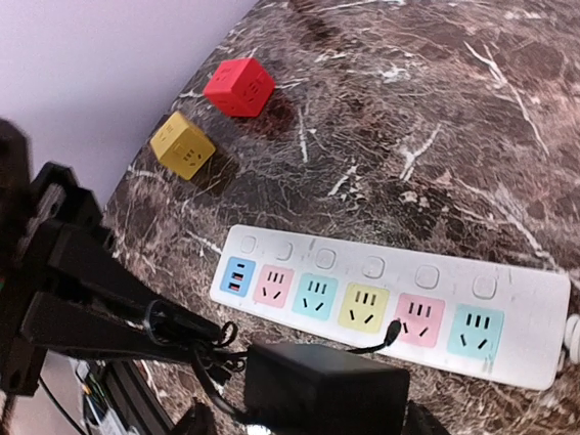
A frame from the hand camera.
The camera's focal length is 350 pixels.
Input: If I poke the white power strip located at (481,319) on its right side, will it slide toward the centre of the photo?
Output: Yes.
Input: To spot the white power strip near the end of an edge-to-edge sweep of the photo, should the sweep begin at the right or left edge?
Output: Left.
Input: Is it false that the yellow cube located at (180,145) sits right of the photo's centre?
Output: Yes.
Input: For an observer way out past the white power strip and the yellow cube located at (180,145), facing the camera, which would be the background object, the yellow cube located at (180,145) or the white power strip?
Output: The white power strip.
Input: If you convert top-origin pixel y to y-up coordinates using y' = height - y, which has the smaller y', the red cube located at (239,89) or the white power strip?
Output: The white power strip.
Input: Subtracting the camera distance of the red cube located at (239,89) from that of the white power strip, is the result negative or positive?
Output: Negative.
